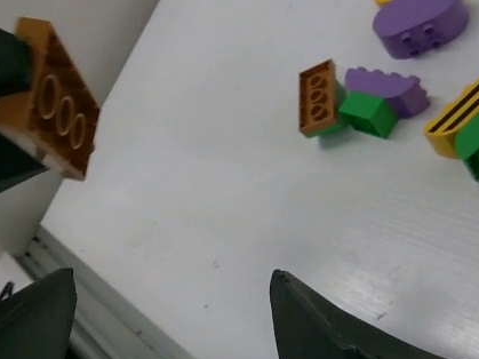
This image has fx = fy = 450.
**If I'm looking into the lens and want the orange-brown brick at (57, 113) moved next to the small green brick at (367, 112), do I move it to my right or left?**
Left.

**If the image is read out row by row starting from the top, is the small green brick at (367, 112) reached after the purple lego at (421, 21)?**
Yes.

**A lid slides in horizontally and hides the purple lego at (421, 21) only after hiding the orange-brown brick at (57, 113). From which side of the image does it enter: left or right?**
Left.

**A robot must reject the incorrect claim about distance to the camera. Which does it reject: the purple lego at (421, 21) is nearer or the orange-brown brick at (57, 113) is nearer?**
The purple lego is nearer.

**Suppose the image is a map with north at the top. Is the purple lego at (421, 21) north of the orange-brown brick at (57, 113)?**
Yes.

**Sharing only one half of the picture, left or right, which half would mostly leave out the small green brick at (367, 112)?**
Left.

